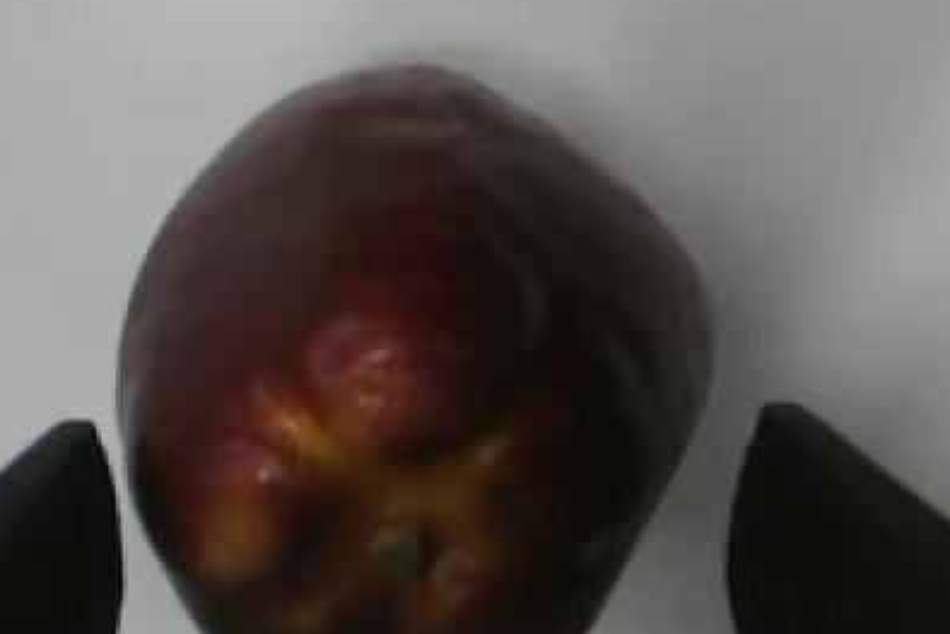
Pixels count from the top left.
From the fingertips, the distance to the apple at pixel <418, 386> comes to 2.9 cm.
